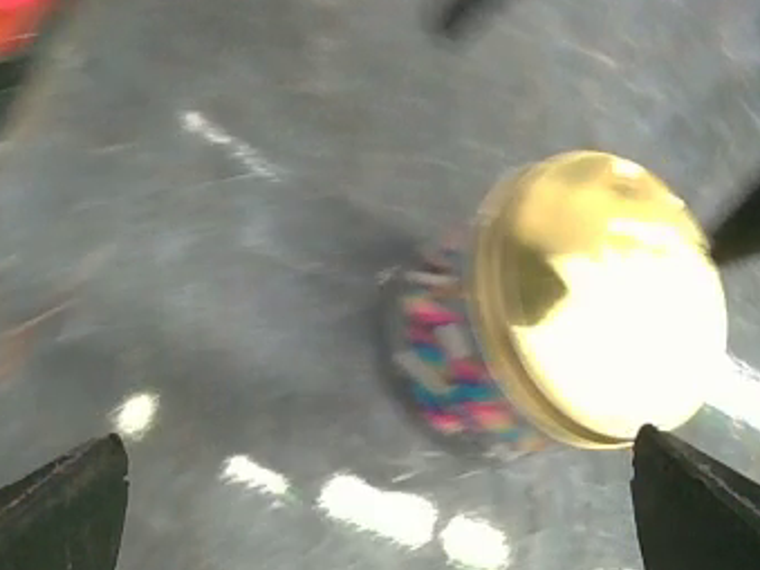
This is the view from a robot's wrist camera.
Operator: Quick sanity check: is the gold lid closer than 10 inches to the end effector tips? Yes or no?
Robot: yes
